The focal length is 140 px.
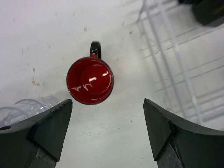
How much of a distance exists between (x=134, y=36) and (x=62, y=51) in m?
0.174

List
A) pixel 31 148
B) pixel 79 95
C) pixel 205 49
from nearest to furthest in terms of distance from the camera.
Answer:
pixel 31 148 → pixel 79 95 → pixel 205 49

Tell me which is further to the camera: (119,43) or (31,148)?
(119,43)

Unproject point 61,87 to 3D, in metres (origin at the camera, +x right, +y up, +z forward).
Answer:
(-0.130, -0.006, 0.336)

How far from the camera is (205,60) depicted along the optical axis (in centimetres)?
31.8

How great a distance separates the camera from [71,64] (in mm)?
331

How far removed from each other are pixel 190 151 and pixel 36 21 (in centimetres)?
39.3

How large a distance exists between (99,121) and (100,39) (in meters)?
0.199

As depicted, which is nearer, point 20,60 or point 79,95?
point 79,95

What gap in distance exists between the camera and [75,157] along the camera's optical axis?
1.147 feet

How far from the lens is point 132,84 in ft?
1.080

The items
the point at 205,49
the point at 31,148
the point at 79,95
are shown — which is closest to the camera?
the point at 31,148

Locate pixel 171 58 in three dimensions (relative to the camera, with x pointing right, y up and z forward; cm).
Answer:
(13.7, 6.3, 32.1)

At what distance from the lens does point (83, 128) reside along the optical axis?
34.2 centimetres

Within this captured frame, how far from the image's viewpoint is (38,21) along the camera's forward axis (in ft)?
1.072

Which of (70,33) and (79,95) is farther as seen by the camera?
(70,33)

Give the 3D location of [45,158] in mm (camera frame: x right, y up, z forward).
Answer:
(-47, -51, 93)

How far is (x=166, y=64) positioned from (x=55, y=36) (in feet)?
0.907

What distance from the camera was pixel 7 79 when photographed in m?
0.341

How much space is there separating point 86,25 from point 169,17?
19.6 centimetres

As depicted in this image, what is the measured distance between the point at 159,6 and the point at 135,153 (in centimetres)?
35.9

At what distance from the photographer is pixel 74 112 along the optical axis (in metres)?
0.340

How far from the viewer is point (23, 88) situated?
1.119ft
